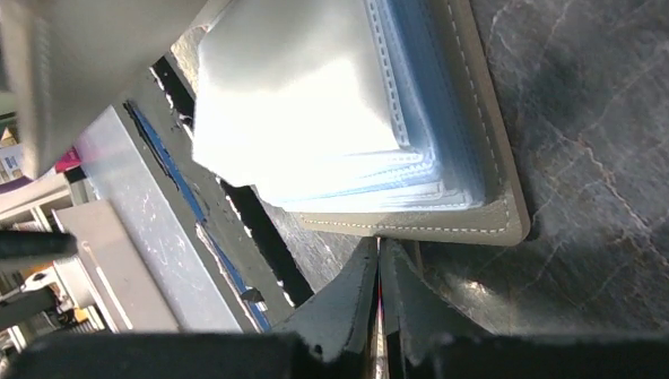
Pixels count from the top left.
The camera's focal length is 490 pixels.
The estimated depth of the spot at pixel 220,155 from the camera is 17.5 cm.
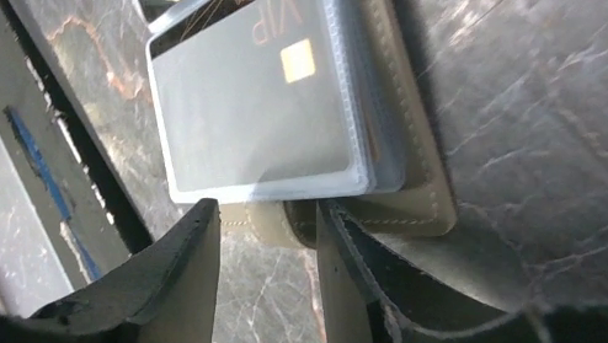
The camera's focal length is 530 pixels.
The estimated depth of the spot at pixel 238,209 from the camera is 18.6 cm.
